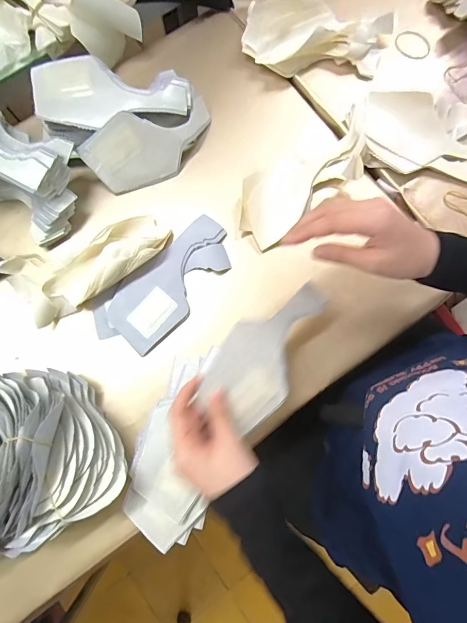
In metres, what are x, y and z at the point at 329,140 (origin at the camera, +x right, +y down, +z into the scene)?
(0.129, -0.230, 0.499)

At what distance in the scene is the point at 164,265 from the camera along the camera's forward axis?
1.501 feet

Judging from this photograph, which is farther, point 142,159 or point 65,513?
point 142,159

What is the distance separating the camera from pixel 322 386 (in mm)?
441

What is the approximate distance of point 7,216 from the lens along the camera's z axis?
18.68 inches

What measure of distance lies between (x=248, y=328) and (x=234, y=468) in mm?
134

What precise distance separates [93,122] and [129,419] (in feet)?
1.153

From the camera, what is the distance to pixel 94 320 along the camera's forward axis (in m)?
0.455

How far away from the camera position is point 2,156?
40.5 cm

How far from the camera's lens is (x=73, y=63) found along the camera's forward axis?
444 millimetres

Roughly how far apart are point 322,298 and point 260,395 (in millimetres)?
127

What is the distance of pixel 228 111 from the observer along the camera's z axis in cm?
50.9

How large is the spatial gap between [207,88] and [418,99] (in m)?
0.272

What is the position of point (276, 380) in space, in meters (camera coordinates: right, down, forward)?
(0.044, 0.072, 0.387)

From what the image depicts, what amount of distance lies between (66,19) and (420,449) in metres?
0.605

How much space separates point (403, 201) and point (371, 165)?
6.3 centimetres

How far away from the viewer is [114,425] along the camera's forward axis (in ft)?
1.405

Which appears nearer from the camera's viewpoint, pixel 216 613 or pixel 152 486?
pixel 152 486

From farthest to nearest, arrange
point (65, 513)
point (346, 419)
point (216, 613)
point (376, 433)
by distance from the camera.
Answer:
point (216, 613) > point (346, 419) > point (65, 513) > point (376, 433)

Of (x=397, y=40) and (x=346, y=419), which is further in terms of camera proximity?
(x=397, y=40)

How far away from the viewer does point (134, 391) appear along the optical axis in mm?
438

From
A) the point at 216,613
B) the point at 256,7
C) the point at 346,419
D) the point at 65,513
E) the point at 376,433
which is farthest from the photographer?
the point at 216,613

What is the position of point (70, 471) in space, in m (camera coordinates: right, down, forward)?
(-0.163, 0.160, 0.371)
